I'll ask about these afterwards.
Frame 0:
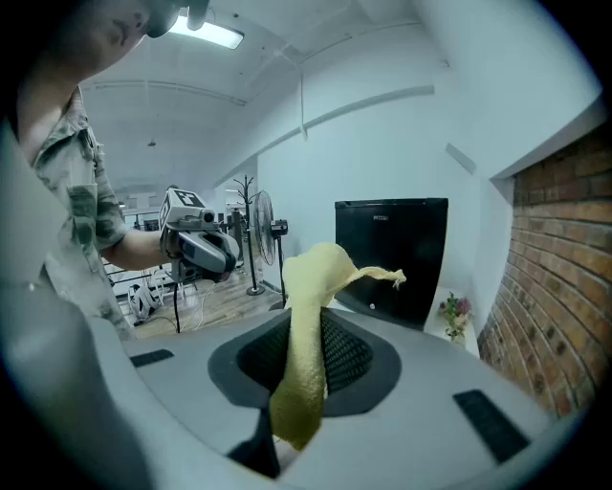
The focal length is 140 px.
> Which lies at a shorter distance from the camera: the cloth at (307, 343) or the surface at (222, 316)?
the cloth at (307, 343)
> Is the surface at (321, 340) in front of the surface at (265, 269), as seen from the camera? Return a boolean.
true
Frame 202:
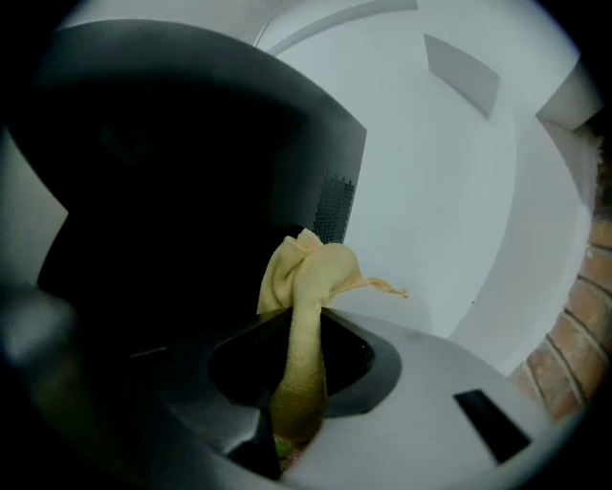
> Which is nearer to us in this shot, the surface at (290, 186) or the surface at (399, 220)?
the surface at (290, 186)
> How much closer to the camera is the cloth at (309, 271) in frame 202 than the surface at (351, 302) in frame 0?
52.1 cm
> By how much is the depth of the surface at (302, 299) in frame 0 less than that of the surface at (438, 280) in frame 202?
18.5 cm
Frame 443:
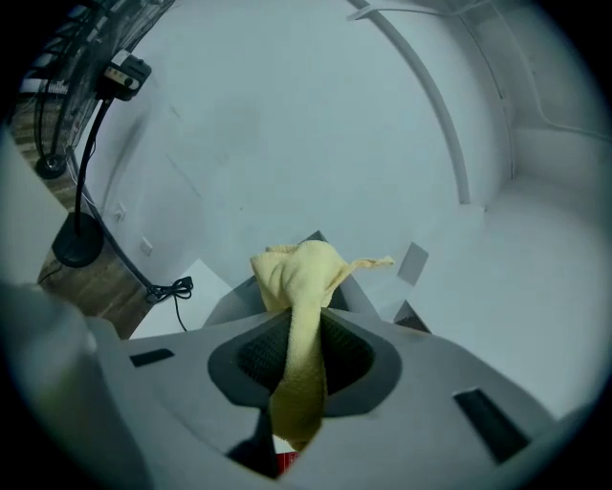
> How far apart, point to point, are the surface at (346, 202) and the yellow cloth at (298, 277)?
59.1 cm
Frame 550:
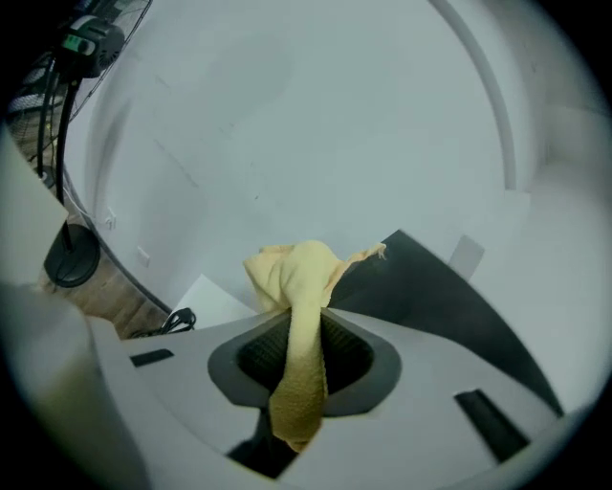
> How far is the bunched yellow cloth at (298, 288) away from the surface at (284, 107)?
42.8 cm
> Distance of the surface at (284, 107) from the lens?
29.4 cm
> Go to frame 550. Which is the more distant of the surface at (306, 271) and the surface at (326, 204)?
the surface at (326, 204)
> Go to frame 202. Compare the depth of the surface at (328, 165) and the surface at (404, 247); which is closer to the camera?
the surface at (328, 165)
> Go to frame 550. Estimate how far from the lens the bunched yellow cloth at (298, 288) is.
10.6 cm
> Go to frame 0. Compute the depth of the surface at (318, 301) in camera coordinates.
11.1 cm
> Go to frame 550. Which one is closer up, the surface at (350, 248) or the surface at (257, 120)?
the surface at (257, 120)
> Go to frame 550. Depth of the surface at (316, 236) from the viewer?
46.7 cm
